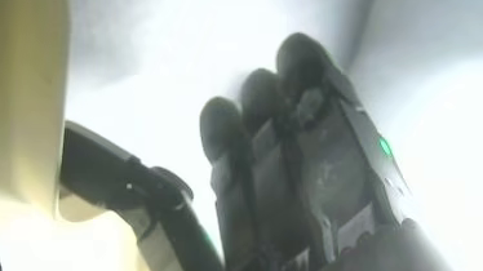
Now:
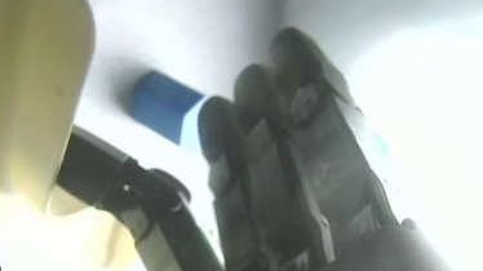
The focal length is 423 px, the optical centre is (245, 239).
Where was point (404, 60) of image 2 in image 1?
[470, 93]
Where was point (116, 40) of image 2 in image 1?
[246, 62]
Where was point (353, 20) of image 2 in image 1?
[425, 55]
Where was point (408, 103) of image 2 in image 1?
[468, 131]
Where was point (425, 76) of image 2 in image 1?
out of view
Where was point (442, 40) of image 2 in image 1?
out of view
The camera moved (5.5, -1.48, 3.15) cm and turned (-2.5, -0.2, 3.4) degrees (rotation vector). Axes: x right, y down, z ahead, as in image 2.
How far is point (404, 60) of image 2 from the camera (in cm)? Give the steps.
Match in image 1: (470, 93)
Lens distortion: small
Corrected for the turn = (470, 93) rotated by (2.5, 0.2, -3.4) degrees = (466, 58)
Shift in x = 466 - 404 = 62 px
Pixels from centre = 466 - 245 = 221 px
Depth = (focal length * move right - pixels from centre * move ahead) / shift = (423 * 5.5 - 221 * 3.15) / 62 = (2326.5 - 696.15) / 62 = 1630.35 / 62 = 26.3 cm
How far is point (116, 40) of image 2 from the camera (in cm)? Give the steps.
Match in image 1: (246, 62)
Lens distortion: small
Corrected for the turn = (246, 62) rotated by (2.5, 0.2, -3.4) degrees = (236, 40)
Shift in x = 236 - 116 = 120 px
Pixels from centre = 236 - 245 = -9 px
Depth = (focal length * move right - pixels from centre * move ahead) / shift = (423 * 5.5 - (-9) * 3.15) / 120 = (2326.5 - (-28.35)) / 120 = 2354.85 / 120 = 19.6 cm
